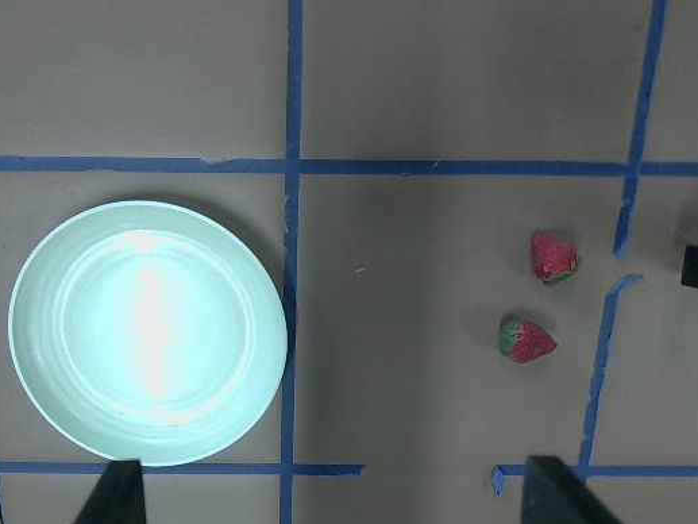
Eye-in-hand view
Tell me how much farther the gripper must advance to line up with the plate near (x=147, y=331). Give it in centimeters. Reply in plain English. Along the tool axis, the plate near (x=147, y=331) sits beyond the tool tip by 30.4 centimeters.
How far should you strafe to line up with the plate near (x=147, y=331)? Give it in centimeters. Reply in plain English. The side offset from the fingertips to the plate near (x=147, y=331) works out to 12.0 centimeters to the left.
